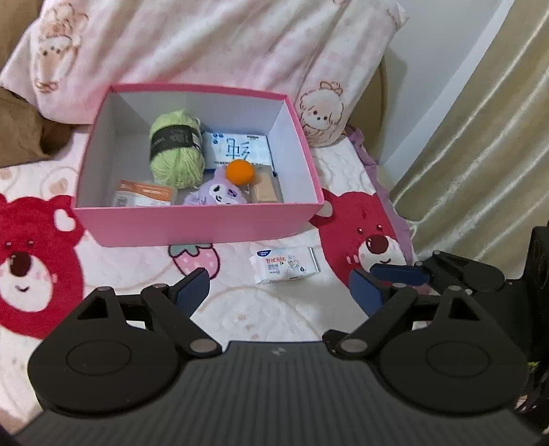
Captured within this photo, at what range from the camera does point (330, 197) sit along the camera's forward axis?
17.10 inches

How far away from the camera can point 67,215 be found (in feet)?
0.88

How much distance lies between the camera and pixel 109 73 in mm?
265

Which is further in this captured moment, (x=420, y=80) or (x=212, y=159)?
(x=420, y=80)

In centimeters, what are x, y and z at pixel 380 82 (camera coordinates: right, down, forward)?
(26.8, -36.0, 58.1)

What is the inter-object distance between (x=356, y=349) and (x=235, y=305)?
0.870 ft

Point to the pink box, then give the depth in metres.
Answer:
(206, 223), 0.275 metres

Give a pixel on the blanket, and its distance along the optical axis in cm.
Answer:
(240, 309), 30.1 cm

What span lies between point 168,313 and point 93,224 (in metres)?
0.22

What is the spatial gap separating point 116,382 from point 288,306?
296 millimetres

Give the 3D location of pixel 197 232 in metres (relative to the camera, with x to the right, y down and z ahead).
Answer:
(-0.097, 0.018, 0.289)

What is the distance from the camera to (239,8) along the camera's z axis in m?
0.27

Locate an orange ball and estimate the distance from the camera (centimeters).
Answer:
[240,172], 34.9 centimeters

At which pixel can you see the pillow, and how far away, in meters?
[213, 48], 0.310 meters

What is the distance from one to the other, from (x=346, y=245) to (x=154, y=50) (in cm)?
41.8

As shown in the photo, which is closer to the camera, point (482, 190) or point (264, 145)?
point (264, 145)

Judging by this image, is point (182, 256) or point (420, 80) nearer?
point (182, 256)

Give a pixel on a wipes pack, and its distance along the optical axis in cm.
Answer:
(285, 265), 33.3 cm

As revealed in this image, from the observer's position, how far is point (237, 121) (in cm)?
40.0

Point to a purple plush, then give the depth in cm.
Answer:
[214,194], 33.1 cm

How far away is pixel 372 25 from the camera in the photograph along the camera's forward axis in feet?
1.10

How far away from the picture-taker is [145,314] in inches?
3.13

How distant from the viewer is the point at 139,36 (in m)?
0.25
